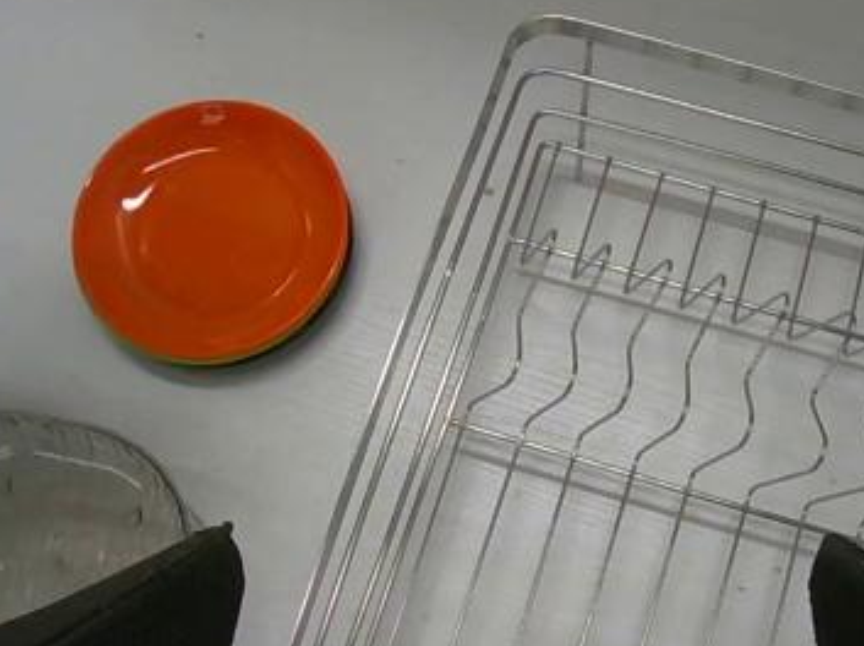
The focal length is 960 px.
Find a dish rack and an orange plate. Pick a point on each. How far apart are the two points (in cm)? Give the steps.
Dish rack: at (740, 311), depth ≈ 54.1 cm
Orange plate: at (211, 219), depth ≈ 54.1 cm
Offset across the image ≈ 30.3 cm
Depth offset = 54.1 − 54.1 = 0.0 cm
Total distance = √(offset across the image² + depth offset²) = √(30.3² + 0.0²) = 30.3 cm
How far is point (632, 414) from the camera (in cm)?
52.7
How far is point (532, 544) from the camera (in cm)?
51.1
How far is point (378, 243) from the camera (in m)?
0.552
